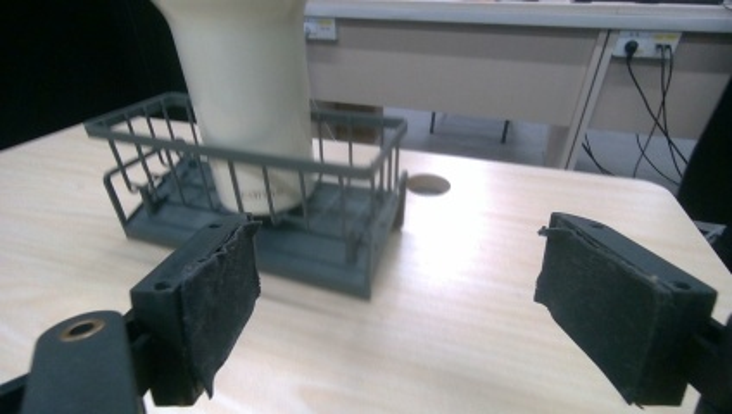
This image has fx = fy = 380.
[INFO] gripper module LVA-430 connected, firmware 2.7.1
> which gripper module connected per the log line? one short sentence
The gripper module that connected is LVA-430.
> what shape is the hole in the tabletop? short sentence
The hole is round.
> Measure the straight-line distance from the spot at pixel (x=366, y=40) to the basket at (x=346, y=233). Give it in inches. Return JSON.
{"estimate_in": 56.7}
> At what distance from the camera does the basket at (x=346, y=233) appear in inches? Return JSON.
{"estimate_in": 11.1}
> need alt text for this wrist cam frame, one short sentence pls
A robot gripper's two dark jaws are open over a light wood table with a wire rack holding a pale container.
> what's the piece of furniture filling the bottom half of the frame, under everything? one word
Table
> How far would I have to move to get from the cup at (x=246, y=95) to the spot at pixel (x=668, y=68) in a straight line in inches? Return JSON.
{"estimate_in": 60.2}
